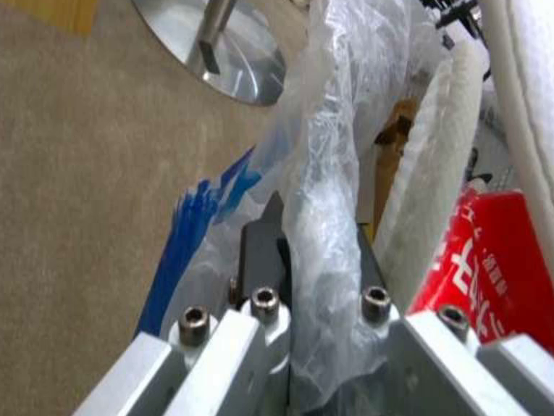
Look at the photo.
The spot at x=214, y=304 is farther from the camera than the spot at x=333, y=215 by 2.8 cm.
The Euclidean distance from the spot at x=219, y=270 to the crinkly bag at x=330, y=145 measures 5.0 cm.
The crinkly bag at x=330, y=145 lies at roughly 10.3 cm from the camera.
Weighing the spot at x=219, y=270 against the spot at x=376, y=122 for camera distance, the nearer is the spot at x=219, y=270.
